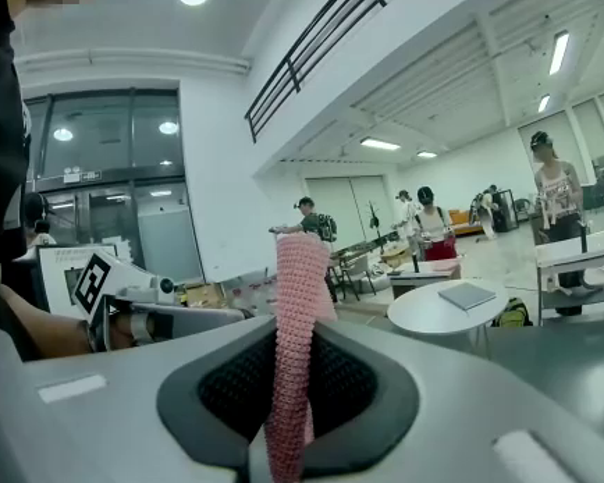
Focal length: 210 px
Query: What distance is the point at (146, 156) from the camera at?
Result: About 3029 mm from the camera.
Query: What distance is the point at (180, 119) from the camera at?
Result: About 3177 mm from the camera.
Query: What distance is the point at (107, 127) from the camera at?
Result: About 2595 mm from the camera.
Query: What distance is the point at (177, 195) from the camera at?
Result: About 3360 mm from the camera.
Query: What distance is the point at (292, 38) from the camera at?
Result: About 2412 mm from the camera.
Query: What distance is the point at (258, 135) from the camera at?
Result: About 3717 mm from the camera.
